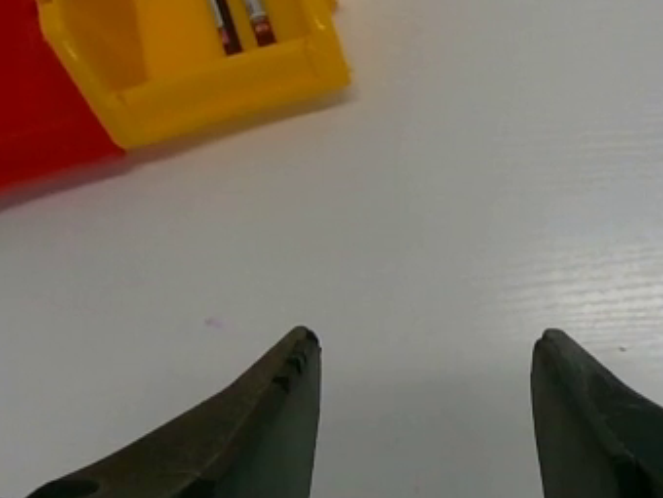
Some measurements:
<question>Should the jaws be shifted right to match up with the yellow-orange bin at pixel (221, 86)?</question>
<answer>no</answer>
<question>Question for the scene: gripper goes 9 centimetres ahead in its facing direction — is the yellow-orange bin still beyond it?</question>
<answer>yes</answer>
